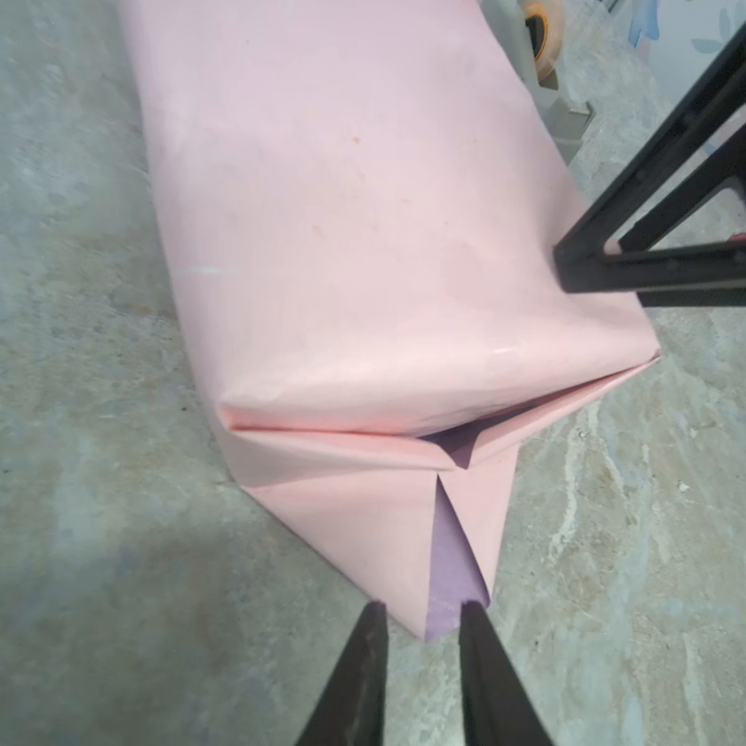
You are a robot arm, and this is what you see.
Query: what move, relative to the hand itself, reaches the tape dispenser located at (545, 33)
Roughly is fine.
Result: right: 8 centimetres, up: 16 centimetres, forward: 29 centimetres
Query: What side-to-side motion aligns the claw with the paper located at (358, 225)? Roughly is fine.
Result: left: 2 centimetres
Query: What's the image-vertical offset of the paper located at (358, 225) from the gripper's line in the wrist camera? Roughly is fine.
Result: up: 7 centimetres
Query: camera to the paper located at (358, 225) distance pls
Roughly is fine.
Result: 10 centimetres
